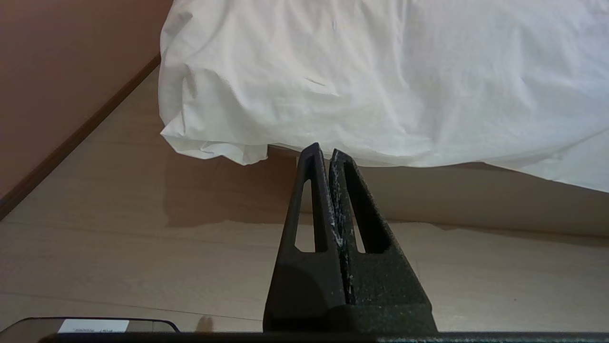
From this vantage point, how far off is point column 401, row 211?
90.9 cm
So how far away from us is point column 187, row 149 in this picture?
48.7 cm
Depth reading at point column 249, row 88?
44.6 cm
Hey, which is nearer the camera, point column 212, row 225 or point column 253, row 150?
Point column 253, row 150
In this picture, how far from the camera is point column 257, row 200?
98.4 cm
